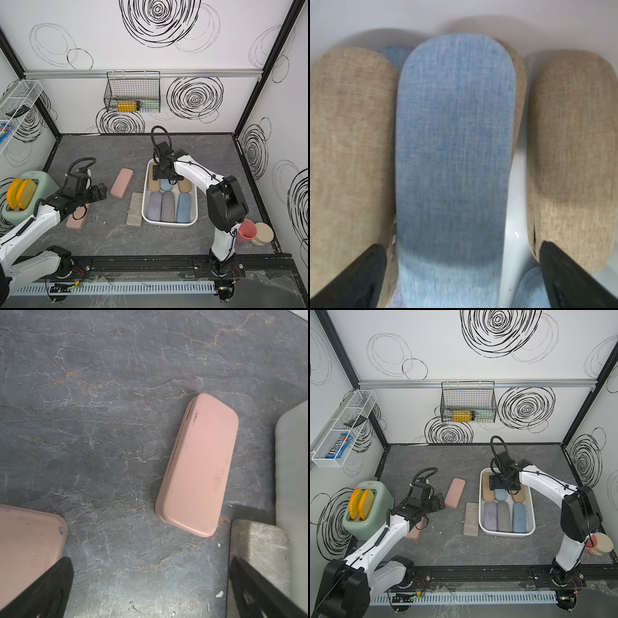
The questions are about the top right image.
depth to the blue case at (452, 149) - 78 mm
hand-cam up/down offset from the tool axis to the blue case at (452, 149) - Up 55 mm
